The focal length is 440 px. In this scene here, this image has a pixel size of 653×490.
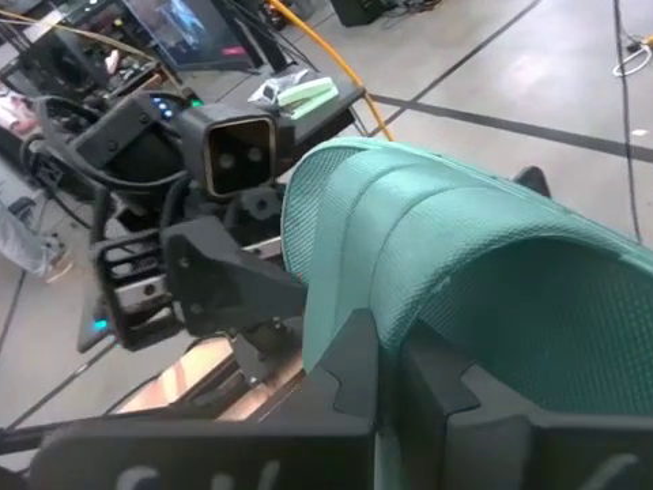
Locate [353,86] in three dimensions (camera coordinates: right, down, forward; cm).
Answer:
(5.5, -32.5, 90.6)

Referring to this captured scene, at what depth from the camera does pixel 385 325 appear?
0.092m

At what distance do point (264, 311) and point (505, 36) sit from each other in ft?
11.510

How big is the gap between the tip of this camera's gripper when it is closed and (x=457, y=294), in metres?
0.042

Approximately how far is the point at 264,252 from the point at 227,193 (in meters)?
0.044

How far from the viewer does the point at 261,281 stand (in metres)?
0.195

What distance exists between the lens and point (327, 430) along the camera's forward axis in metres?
0.035

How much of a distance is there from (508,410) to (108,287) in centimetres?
20.2

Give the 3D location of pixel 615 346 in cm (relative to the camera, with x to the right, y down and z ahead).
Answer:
(8.1, 2.8, 12.0)

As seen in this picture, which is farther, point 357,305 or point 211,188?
point 211,188

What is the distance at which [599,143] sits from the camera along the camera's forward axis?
1.902 meters

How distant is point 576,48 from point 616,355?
3017 millimetres

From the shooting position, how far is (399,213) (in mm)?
112

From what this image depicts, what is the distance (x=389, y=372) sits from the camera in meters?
0.089

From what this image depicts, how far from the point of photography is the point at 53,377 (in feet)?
8.873

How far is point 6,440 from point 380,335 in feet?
2.096

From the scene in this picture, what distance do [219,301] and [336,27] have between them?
5.857m

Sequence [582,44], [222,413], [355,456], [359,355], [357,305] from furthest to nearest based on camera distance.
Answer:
[582,44], [222,413], [357,305], [359,355], [355,456]

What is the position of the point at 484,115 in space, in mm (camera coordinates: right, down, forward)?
(915, -749, 2520)

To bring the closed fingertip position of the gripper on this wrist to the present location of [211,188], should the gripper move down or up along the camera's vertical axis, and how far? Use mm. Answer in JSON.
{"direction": "up", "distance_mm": 52}

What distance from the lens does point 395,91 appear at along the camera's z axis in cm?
337.6

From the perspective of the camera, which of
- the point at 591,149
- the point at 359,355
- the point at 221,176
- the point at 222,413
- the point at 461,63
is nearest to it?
the point at 359,355

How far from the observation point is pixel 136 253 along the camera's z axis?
23.3cm

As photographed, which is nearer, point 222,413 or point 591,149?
point 222,413

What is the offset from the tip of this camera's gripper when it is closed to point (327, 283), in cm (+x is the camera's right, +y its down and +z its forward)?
(-1.3, -0.6, 3.7)

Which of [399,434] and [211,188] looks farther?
[211,188]

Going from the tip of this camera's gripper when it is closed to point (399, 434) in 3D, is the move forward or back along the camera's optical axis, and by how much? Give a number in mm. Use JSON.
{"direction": "back", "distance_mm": 21}
